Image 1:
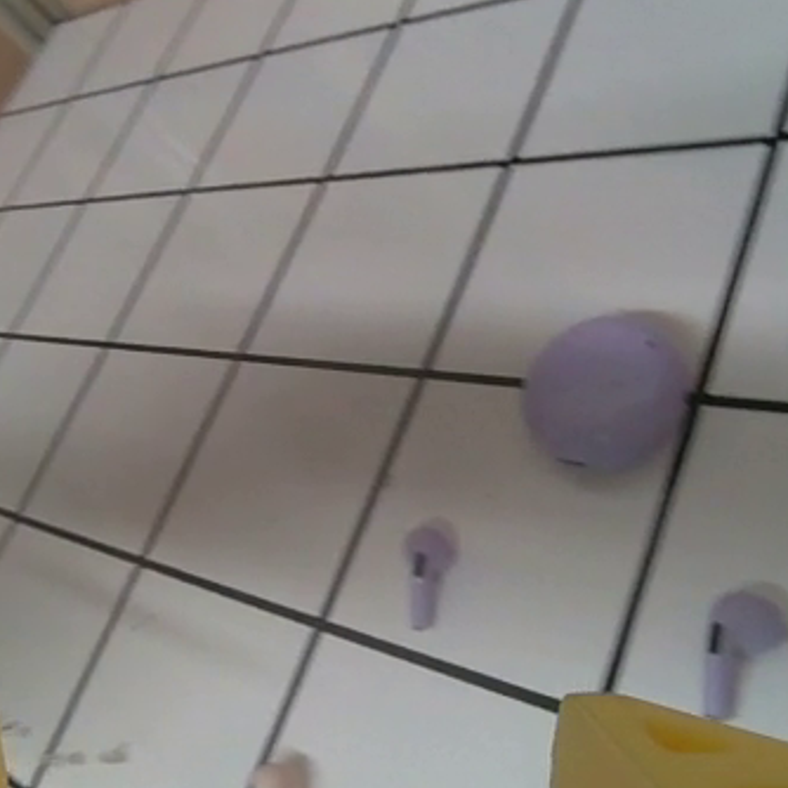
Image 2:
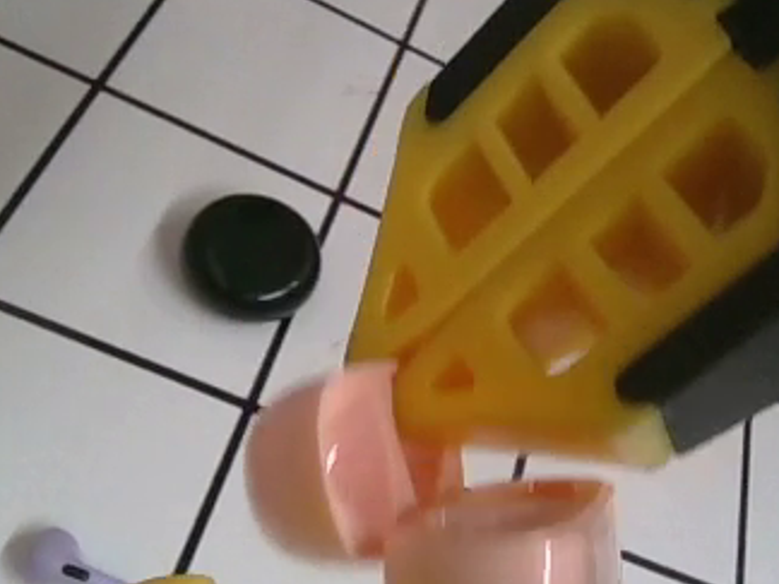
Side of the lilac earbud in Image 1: right.
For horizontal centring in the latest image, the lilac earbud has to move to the right.
